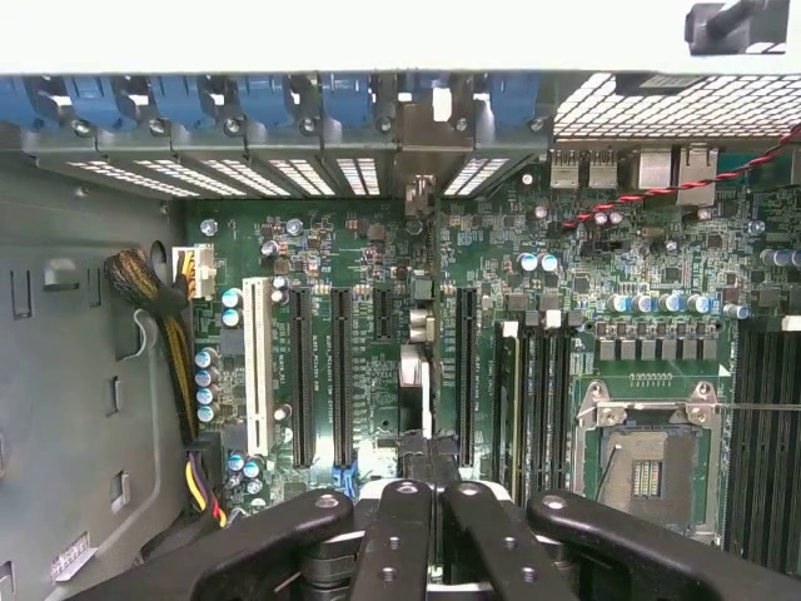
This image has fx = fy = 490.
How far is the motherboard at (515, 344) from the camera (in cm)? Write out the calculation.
Real size ≈ 28.6 cm
Edges: (192, 323), (758, 361)
Size in the image = √((758 − 192)² + (361 − 323)²) = 567 px
Depth = focal length × real size / size in the image = 490 × 28.6 / 567 = 24.7 cm
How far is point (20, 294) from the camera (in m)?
0.141
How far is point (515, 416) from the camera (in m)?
0.248
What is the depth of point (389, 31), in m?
0.090
